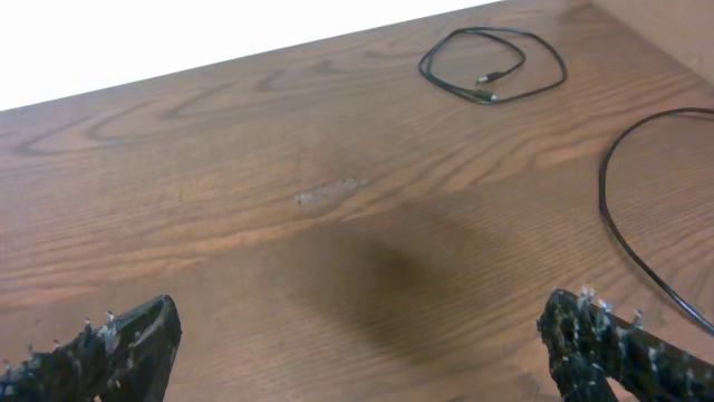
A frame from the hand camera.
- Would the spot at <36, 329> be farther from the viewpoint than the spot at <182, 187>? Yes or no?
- no
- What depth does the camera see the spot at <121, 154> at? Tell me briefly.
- About 461 millimeters.
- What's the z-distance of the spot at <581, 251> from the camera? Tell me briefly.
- Around 337 millimeters.
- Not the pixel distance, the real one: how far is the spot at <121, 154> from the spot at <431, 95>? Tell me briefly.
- Somewhere around 411 millimeters.
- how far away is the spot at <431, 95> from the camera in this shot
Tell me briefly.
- About 484 millimeters from the camera.
